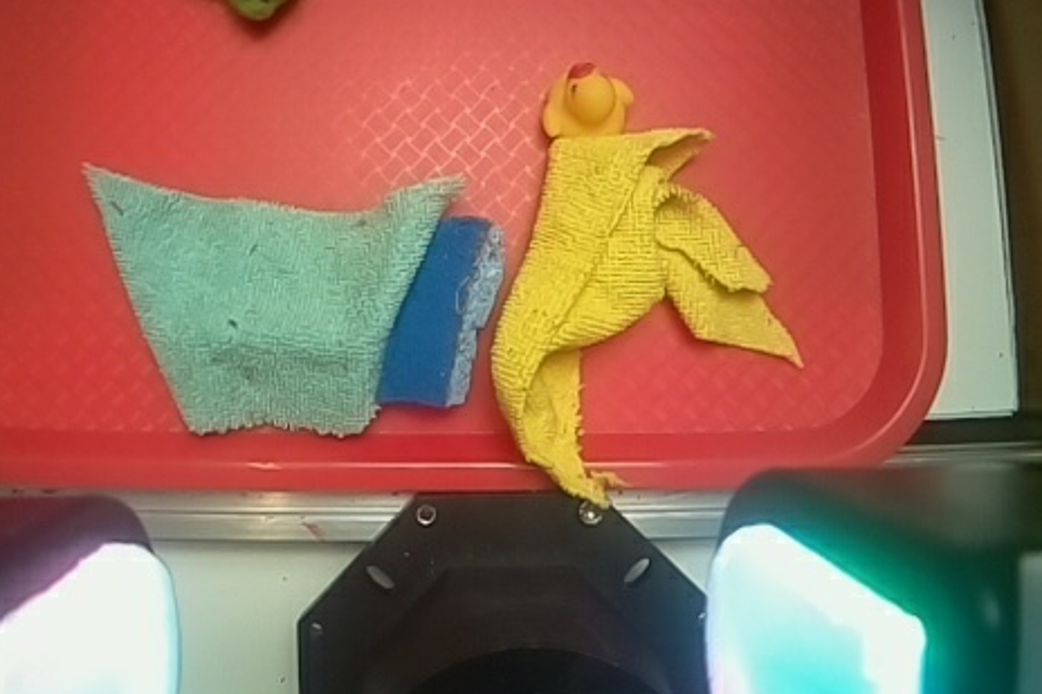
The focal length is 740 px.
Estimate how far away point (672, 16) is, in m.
0.301
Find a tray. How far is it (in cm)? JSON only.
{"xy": [436, 439], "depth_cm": 28.6}
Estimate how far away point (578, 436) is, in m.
0.281
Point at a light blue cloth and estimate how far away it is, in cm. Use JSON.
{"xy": [263, 302], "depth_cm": 28.2}
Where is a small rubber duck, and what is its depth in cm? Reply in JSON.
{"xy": [587, 106], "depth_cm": 28.1}
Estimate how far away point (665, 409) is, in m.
0.287
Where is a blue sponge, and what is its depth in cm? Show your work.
Pixel: (448, 311)
Edge pixels: (417, 406), (473, 219)
Span in the image = sqrt((473 - 417)^2 + (406 - 219)^2) = 195 px
Actual span: about 7.3 cm
Distance = focal length * actual span / span in the image = 740 * 7.3 / 195 = 27.7 cm
